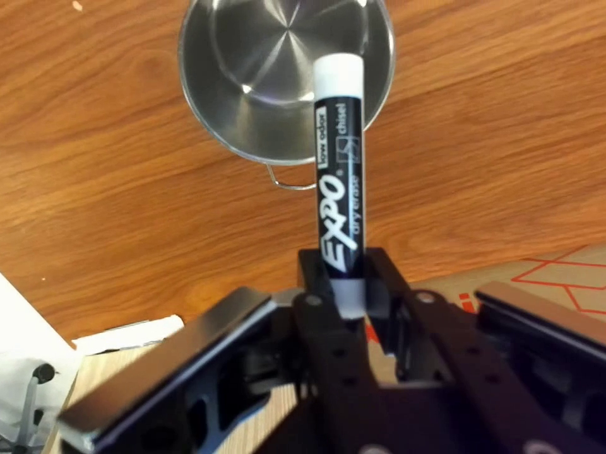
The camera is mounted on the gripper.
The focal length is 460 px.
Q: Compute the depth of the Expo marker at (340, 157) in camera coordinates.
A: 16 centimetres
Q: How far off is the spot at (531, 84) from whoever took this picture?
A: 29 centimetres
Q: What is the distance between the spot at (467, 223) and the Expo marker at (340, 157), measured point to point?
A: 22 centimetres
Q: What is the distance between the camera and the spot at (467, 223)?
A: 35 centimetres
